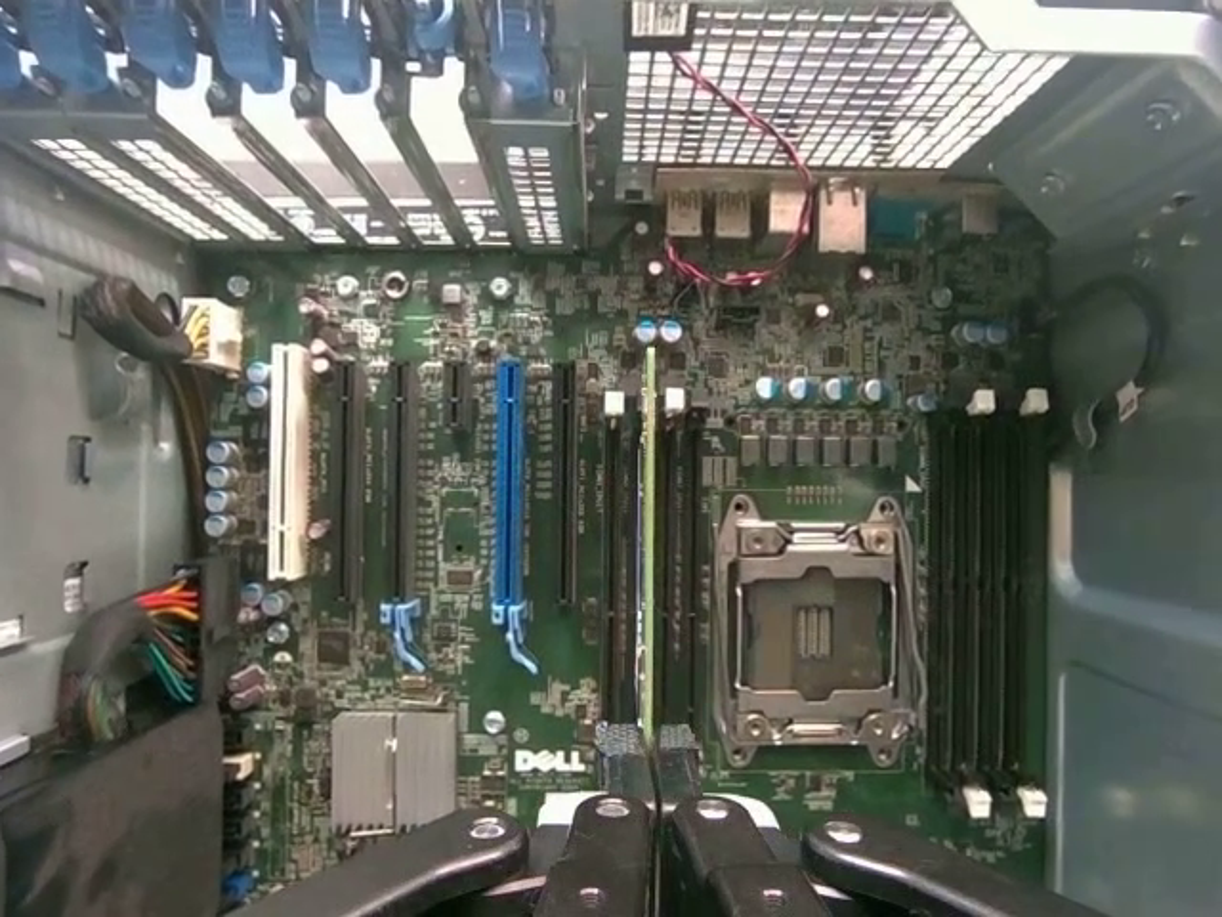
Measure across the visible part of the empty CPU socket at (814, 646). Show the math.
True size: about 8.3 cm
Edges: (814, 524), (814, 744)
Apparent size = 744 - 524 = 220 px
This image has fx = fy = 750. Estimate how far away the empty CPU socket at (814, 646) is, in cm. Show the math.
Distance = focal length * true size / apparent size = 750 * 8.3 / 220 = 28.3 cm
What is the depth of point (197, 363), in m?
0.262
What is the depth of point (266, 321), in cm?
28.6
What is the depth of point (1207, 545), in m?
0.218
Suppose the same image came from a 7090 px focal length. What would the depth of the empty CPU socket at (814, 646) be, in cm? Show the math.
Distance = focal length * true size / apparent size = 7090 * 8.3 / 220 = 267.5 cm
